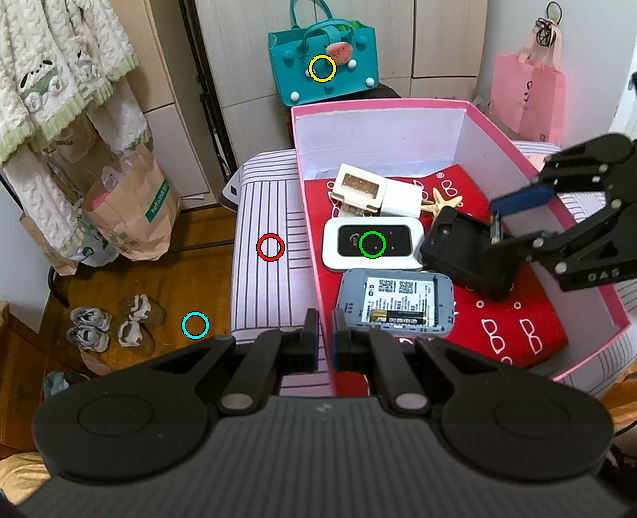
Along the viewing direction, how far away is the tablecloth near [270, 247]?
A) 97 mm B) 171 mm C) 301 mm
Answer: C
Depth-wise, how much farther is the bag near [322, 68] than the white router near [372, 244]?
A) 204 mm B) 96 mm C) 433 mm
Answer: C
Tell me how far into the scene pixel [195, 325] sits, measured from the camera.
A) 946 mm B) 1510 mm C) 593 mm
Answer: A
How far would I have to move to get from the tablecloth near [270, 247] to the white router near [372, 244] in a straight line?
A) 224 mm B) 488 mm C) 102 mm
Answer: C
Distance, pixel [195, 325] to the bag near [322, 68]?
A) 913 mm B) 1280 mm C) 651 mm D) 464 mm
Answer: A
